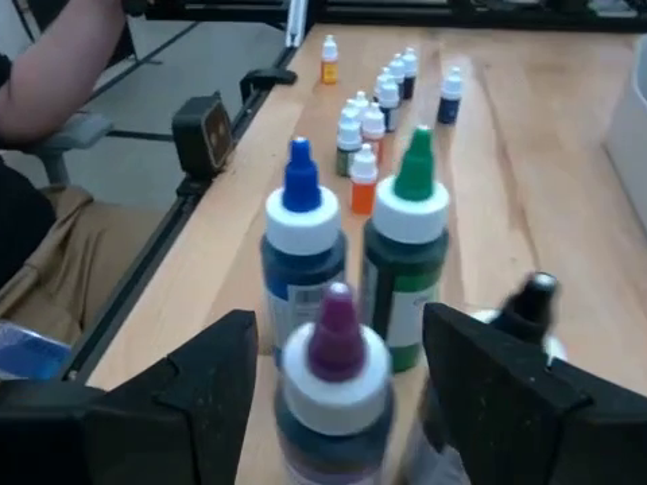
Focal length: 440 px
(1) Should you shift left or right to be lined up with the green-tipped bottle located at (407, 227)?
Solution: Right
(2) Estimate how far the blue-tipped bottle located at (302, 244) sits to the left or right of the gripper tips. Report lengths in inches.
Solution: Left: 0.4 in
(3) what's the forward distance to the blue-tipped bottle located at (302, 244) from the fingertips along the gripper's pointing direction
Report lengths in inches.
Solution: 2.1 in
